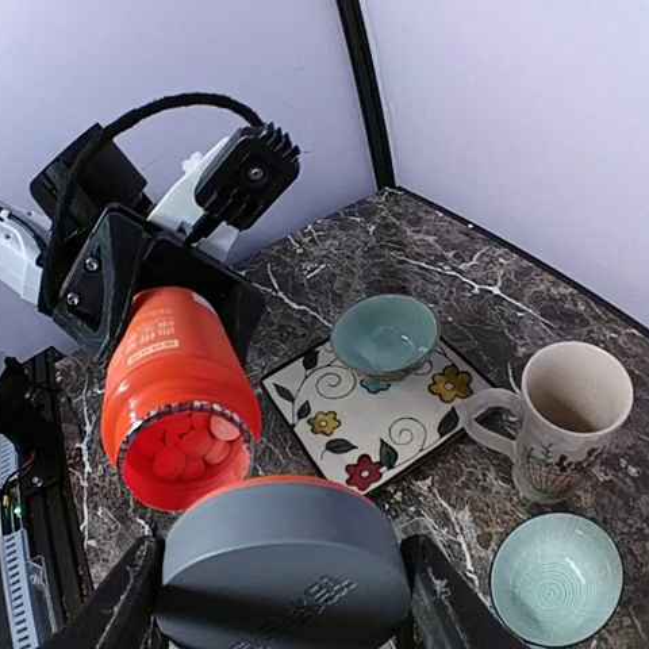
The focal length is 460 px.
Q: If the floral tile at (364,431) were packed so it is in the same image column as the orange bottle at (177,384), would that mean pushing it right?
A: no
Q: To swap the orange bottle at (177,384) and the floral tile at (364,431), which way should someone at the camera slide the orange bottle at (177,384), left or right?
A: right
